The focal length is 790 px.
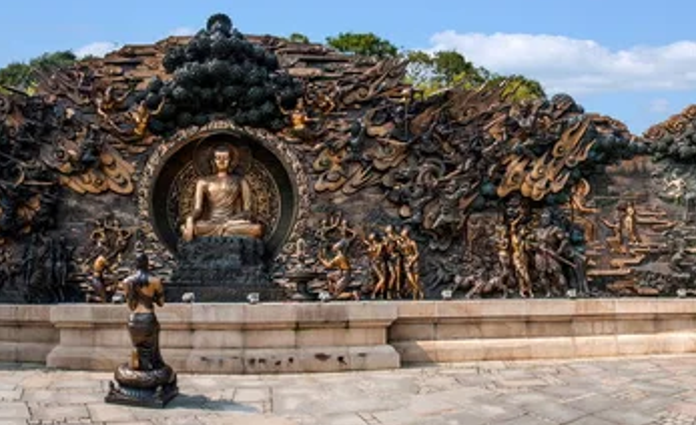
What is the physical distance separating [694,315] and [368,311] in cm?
551

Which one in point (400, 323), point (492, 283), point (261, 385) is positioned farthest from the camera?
point (492, 283)

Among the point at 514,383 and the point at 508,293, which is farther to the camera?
the point at 508,293

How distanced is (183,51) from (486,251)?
6970 millimetres

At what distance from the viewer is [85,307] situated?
973 centimetres

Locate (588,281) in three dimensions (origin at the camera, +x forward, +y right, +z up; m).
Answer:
(14.94, 4.31, -1.24)

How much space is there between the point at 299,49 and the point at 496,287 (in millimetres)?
6146

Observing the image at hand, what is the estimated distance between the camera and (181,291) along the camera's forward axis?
44.6 ft

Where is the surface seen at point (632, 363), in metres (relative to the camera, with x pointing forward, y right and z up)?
(10.97, 3.72, -1.99)

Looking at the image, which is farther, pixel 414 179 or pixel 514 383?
pixel 414 179

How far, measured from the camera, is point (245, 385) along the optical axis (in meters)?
8.59

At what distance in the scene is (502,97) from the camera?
16106 mm

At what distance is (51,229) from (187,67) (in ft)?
13.6

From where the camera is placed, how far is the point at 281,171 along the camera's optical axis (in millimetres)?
15802

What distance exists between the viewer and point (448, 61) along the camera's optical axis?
37.5 m

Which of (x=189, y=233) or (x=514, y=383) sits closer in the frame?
(x=514, y=383)

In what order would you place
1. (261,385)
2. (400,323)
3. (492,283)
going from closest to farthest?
(261,385)
(400,323)
(492,283)

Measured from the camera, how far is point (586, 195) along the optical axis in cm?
1522

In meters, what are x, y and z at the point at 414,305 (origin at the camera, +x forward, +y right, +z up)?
(10.79, 0.87, -1.25)

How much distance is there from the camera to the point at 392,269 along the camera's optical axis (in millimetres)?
14567

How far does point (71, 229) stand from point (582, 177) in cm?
977

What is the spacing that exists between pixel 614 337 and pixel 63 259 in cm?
958

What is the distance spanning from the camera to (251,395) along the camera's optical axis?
26.4 ft
